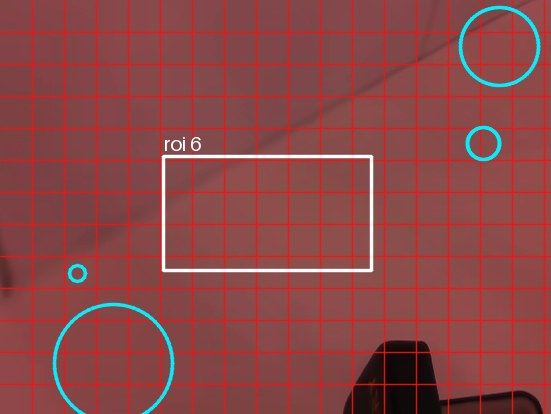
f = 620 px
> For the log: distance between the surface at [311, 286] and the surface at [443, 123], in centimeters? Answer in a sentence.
The surface at [311, 286] and the surface at [443, 123] are 21.5 centimeters apart.
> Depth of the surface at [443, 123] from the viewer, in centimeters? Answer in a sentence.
Looking through the camera, the surface at [443, 123] is about 53.6 centimeters away.
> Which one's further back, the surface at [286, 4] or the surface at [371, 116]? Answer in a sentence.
In this photo, of the surface at [286, 4] and the surface at [371, 116], the more distant one is the surface at [371, 116].
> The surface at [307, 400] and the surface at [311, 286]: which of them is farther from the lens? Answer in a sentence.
Between the surface at [307, 400] and the surface at [311, 286], the greater distance from the camera belongs to the surface at [311, 286].
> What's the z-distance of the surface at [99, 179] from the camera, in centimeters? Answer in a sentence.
The camera depth at the surface at [99, 179] is 39.8 centimeters.
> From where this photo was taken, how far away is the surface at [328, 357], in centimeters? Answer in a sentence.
The camera depth at the surface at [328, 357] is 37.5 centimeters.
